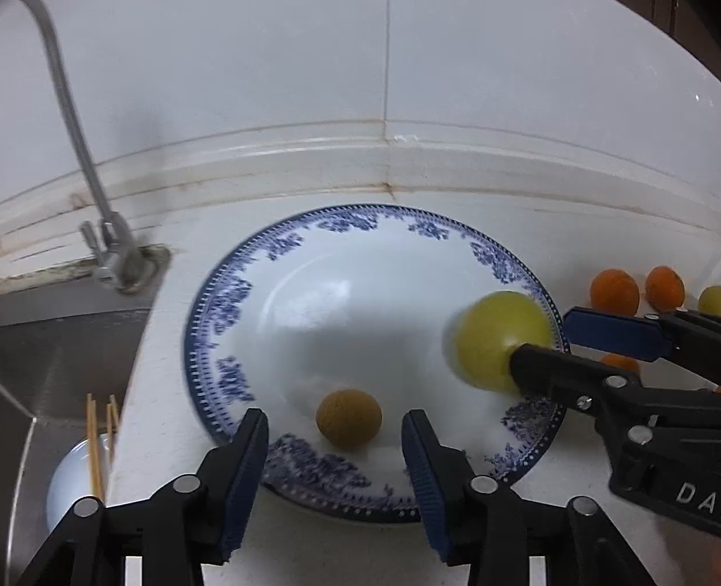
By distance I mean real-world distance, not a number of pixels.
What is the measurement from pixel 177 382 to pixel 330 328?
0.09 m

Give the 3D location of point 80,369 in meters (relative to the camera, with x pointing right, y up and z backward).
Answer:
(-0.273, -0.068, -0.260)

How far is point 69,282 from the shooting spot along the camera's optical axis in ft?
0.81

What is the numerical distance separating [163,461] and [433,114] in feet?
1.07

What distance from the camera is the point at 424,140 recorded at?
11.95 inches

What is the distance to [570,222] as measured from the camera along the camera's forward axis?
0.31m

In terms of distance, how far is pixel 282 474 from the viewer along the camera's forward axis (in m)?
0.13

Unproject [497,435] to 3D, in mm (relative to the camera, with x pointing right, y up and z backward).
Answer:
(65, -65, -147)

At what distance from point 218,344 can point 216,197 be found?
179 millimetres

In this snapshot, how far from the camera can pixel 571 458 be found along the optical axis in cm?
14.5

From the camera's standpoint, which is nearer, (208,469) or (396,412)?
(208,469)

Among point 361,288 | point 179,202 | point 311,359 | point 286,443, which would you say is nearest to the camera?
point 286,443

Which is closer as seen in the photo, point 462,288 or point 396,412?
point 396,412

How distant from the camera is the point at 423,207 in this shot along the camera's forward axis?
30.3cm

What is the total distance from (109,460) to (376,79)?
431 mm

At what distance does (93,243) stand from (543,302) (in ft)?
0.98

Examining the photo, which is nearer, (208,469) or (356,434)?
(208,469)

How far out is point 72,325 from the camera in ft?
0.72

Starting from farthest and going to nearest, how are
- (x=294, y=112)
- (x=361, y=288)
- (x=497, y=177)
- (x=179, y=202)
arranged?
(x=497, y=177)
(x=179, y=202)
(x=294, y=112)
(x=361, y=288)

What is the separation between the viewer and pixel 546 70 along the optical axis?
0.25m

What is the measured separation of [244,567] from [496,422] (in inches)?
5.21

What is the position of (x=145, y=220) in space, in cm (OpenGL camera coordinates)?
(-20.1, 7.3, -28.7)

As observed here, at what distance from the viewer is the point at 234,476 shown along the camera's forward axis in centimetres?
7.7
